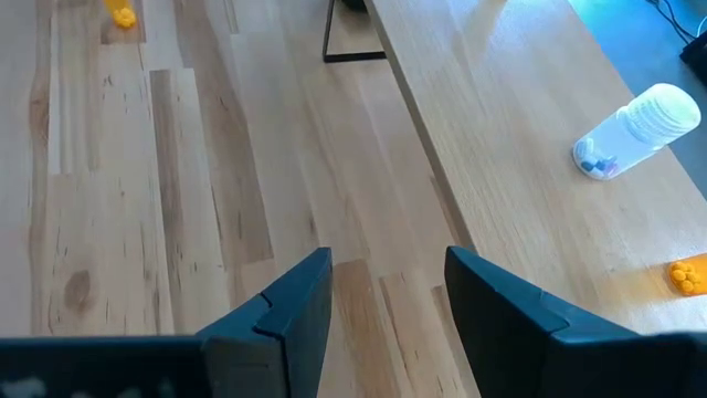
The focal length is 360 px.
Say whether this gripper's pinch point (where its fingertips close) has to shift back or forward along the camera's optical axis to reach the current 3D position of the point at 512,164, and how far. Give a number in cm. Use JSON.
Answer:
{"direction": "forward", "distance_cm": 12.6}

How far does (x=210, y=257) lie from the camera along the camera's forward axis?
31.1 centimetres

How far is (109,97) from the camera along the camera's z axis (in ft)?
1.158

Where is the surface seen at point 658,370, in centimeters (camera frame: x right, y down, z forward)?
(3.4, 1.9, 4.0)

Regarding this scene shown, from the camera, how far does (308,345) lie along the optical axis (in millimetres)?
73

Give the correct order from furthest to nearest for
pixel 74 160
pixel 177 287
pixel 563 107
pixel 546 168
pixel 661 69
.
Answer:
pixel 661 69
pixel 74 160
pixel 177 287
pixel 563 107
pixel 546 168

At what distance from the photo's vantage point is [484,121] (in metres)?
0.246

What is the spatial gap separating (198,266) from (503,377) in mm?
288

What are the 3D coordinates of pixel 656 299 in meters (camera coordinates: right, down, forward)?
(0.180, 0.060, 0.215)

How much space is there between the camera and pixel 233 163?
352 mm

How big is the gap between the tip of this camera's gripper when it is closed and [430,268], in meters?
0.253

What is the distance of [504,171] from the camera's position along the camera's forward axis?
0.232m

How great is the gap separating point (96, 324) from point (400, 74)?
0.297 m

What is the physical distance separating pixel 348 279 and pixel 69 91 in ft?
1.076

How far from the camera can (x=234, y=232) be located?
1.066 ft

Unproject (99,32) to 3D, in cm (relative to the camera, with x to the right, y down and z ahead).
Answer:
(-28.1, -18.0, 38.2)

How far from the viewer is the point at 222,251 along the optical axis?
316mm

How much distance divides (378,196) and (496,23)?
0.613 ft

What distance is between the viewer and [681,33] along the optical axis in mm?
2204

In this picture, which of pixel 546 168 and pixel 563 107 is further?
pixel 563 107

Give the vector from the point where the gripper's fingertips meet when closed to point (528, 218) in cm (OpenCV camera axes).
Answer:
(9.3, -0.7, 11.2)

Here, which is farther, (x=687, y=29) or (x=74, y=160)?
(x=687, y=29)

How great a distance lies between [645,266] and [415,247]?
0.599ft

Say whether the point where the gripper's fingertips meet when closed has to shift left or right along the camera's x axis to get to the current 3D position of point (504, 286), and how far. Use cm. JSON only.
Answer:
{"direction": "right", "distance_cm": 2.1}

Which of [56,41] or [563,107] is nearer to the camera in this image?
[563,107]

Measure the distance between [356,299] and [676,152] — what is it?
214.2 cm

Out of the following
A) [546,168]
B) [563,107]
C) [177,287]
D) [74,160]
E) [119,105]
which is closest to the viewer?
[546,168]
